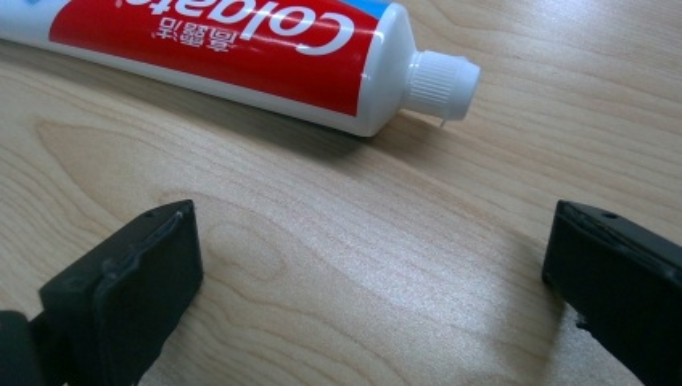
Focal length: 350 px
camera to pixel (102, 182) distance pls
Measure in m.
Pixel (102, 182) has a depth from the camera of 0.111m.
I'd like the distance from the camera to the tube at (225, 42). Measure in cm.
The distance from the camera to the tube at (225, 42) is 9.6cm.
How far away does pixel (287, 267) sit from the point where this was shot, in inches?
Measured from the camera, pixel (287, 267) is 3.9in away.
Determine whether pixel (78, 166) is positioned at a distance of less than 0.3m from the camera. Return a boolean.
True
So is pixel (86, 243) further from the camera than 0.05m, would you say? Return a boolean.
True
